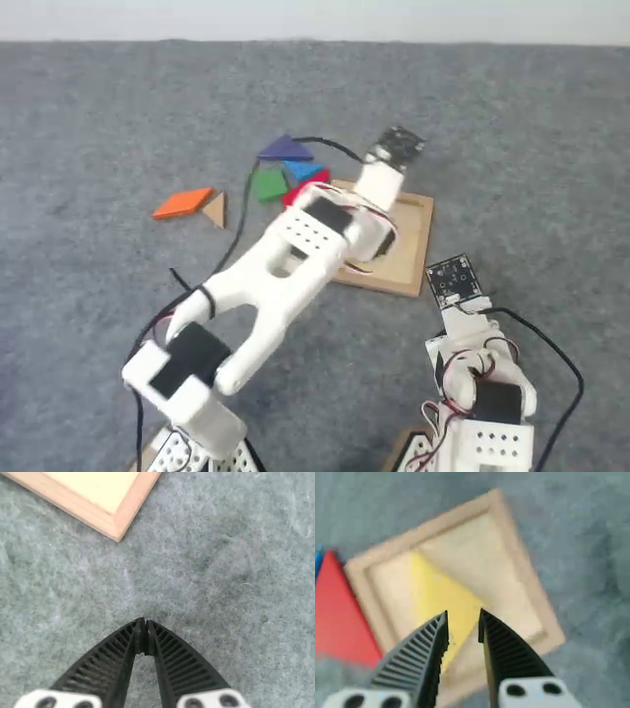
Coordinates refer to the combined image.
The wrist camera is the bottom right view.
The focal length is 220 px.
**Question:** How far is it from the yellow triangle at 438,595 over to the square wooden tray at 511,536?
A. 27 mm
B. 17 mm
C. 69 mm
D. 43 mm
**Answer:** C.

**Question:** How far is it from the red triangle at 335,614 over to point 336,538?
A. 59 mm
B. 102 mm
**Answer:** A.

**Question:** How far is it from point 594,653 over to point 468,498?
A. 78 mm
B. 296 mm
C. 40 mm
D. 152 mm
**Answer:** D.

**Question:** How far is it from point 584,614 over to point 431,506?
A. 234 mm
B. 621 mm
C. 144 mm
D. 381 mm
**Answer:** C.

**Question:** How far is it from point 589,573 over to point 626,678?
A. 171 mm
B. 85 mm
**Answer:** B.

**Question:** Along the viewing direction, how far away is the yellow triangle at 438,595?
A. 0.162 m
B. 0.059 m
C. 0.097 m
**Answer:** A.

